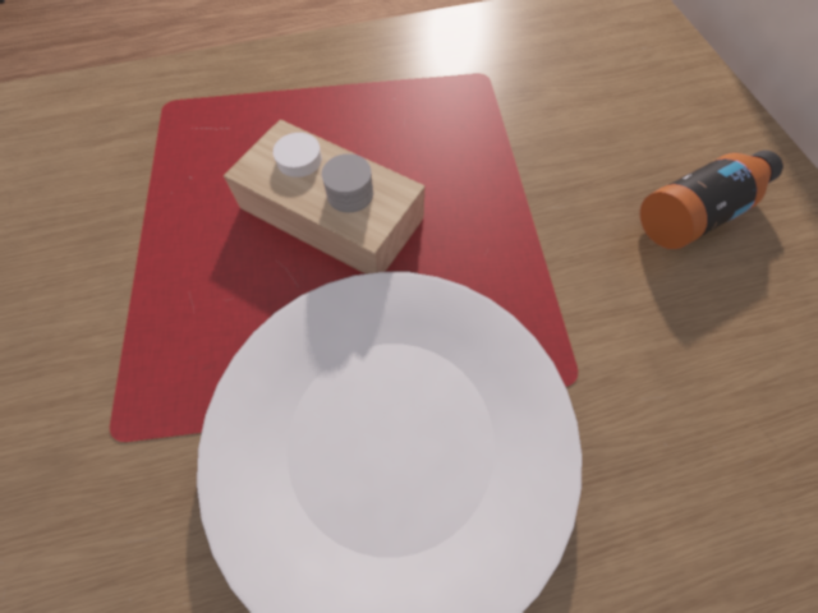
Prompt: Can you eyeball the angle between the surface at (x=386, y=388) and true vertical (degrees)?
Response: 90

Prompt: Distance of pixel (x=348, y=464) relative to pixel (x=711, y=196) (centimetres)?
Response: 35

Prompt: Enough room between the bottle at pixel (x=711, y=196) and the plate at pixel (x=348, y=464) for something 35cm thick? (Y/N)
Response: N

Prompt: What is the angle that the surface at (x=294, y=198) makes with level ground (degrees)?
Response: 0

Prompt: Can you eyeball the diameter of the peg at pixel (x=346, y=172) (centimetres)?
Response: 4

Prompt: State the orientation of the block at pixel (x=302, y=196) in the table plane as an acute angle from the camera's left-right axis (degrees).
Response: 31

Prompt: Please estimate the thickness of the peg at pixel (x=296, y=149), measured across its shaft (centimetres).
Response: 4

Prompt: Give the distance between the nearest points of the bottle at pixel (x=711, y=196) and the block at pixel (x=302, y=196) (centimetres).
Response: 19

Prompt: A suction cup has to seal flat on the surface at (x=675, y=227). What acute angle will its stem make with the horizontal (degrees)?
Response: 0

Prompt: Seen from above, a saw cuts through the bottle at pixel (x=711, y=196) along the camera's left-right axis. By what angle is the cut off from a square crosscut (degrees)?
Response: 61

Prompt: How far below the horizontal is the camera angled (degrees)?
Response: 64

